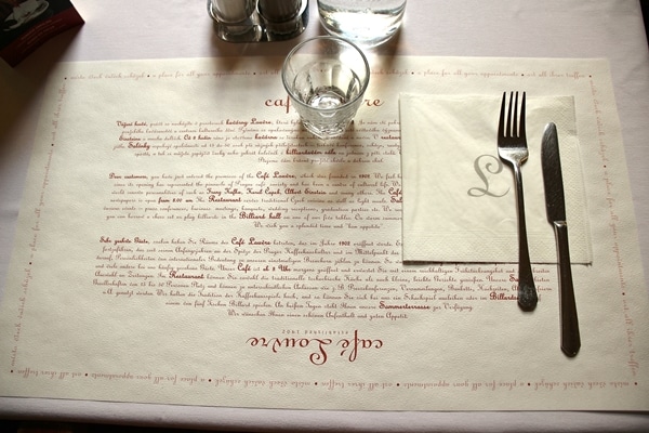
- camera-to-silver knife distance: 19.7 inches
